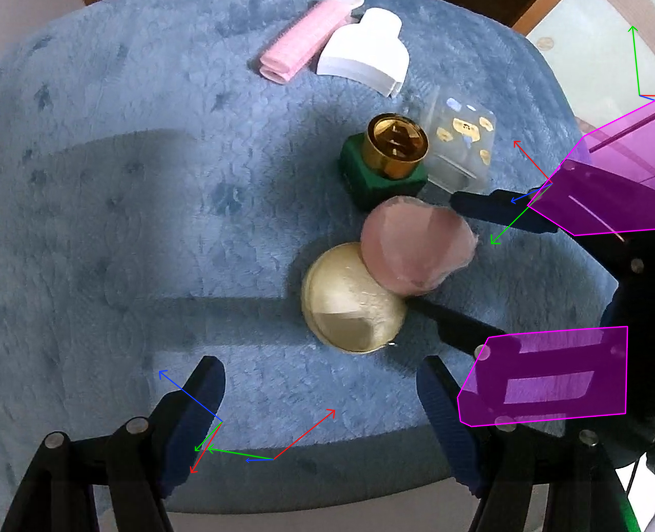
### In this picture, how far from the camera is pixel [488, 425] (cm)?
It's roughly 7.0 centimeters from the lens.

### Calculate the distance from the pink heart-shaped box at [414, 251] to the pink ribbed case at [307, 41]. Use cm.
13.9 centimeters or so.

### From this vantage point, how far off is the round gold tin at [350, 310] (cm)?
About 14.1 centimeters.

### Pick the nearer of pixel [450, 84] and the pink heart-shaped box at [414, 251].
It's the pink heart-shaped box at [414, 251].

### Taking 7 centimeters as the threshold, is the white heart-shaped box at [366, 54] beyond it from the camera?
Yes

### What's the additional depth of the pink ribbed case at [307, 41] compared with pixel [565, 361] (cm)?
The pink ribbed case at [307, 41] is 6.1 centimeters farther back.

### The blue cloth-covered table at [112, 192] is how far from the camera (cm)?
Estimated at 14.0 centimeters.

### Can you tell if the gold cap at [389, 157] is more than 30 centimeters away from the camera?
No

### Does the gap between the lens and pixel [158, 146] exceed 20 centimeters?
No

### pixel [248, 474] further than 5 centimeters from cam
Yes

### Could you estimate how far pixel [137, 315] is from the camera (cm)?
The camera is 13.4 centimeters from pixel [137, 315].

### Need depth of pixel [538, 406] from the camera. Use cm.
Approximately 9.7 centimeters.

